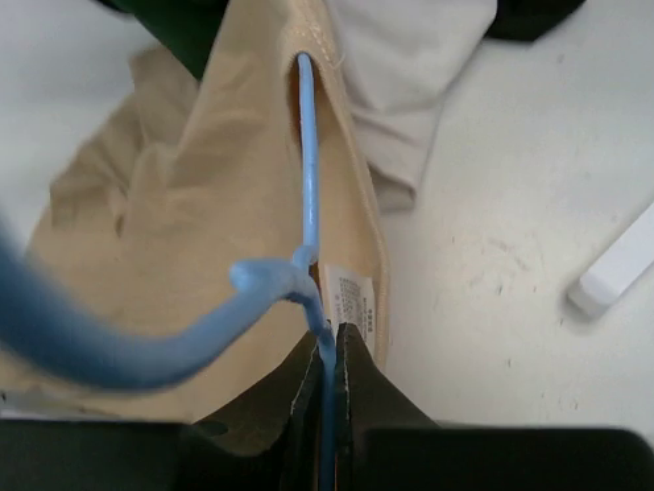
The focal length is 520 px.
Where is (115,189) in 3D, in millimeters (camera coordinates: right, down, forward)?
(-193, -50, 485)

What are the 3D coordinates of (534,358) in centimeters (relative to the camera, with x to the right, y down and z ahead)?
(15.8, 8.6, 38.0)

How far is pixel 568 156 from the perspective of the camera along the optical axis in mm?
404

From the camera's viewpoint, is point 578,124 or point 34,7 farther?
point 34,7

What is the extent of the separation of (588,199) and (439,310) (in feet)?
0.474

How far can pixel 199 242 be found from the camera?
412 millimetres

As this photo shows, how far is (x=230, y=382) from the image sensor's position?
15.74 inches

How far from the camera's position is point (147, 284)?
17.07 inches

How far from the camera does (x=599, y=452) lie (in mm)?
32

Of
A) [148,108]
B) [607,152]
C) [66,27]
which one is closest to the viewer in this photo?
[607,152]

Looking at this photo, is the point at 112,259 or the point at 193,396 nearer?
the point at 193,396

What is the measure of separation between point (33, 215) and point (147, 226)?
0.545 feet

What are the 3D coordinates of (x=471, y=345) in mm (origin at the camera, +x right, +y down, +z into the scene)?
(113, 78, 394)

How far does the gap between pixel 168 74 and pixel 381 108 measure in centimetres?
19.8

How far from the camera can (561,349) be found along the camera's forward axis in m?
0.376

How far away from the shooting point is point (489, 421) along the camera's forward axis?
0.379 m

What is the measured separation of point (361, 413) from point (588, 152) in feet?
1.278

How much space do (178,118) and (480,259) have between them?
0.285 metres

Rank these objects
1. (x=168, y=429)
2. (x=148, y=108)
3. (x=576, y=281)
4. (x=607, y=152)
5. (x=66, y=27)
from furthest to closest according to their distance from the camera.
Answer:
(x=66, y=27) > (x=148, y=108) > (x=607, y=152) > (x=576, y=281) > (x=168, y=429)

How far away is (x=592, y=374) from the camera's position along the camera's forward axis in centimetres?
36.7

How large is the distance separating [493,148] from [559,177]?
0.057 meters

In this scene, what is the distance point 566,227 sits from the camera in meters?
0.393
